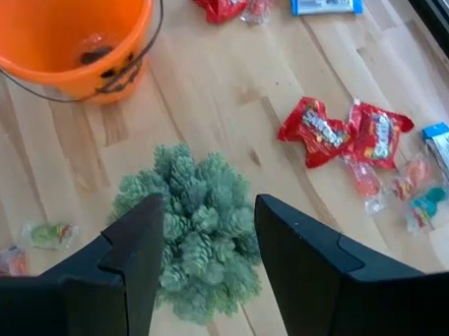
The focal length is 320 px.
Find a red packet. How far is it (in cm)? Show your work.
Position in the image: (325, 135)
Edges: (289, 115), (339, 153)
Apparent size = √((339 - 289)² + (153 - 115)²) = 63 px
True size ≈ 7.1 cm
Distance = focal length × true size / apparent size = 320 × 7.1 / 63 = 36.1 cm
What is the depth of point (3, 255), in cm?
37.1
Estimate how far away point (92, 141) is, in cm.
40.4
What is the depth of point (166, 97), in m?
0.41
